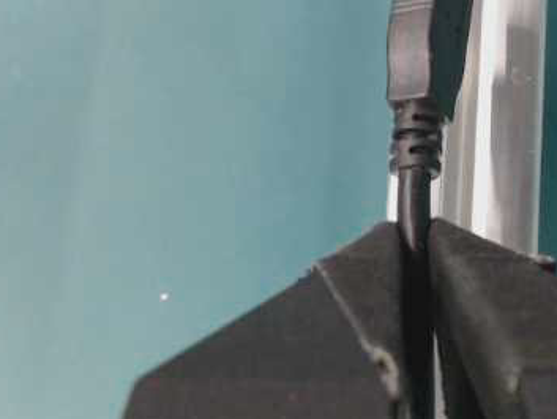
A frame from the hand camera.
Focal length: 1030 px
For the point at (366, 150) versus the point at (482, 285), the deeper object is the point at (366, 150).
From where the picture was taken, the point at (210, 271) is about 0.229 m away.
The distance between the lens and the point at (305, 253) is 0.226 m.
